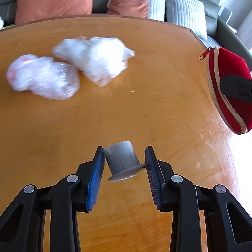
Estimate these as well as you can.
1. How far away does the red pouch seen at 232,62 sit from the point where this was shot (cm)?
10.1 centimeters
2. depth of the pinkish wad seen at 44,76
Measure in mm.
141 millimeters
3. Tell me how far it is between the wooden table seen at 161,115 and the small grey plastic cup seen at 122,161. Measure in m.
0.114 meters
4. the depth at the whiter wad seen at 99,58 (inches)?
6.6 inches
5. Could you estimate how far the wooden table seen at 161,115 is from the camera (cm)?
19.9 centimeters
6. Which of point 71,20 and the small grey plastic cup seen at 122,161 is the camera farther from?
point 71,20
